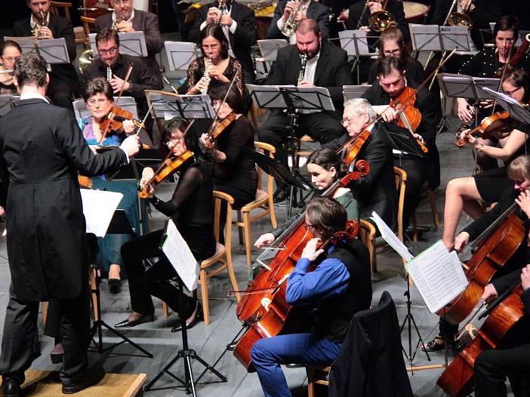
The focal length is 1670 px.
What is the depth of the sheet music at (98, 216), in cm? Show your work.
Endpoints: (101, 190), (101, 237)
Real size ≈ 25.6 cm
Size in the image = 237 − 190 = 47 px
Depth = focal length × real size ÷ size in the image = 1670 × 25.6 ÷ 47 = 909.6 cm
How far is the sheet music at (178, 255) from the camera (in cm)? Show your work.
Endpoints: (169, 219), (192, 292)
Real size ≈ 36.6 cm
Size in the image = √((192 − 169)² + (292 − 219)²) = 77 px
Depth = focal length × real size ÷ size in the image = 1670 × 36.6 ÷ 77 = 793.8 cm
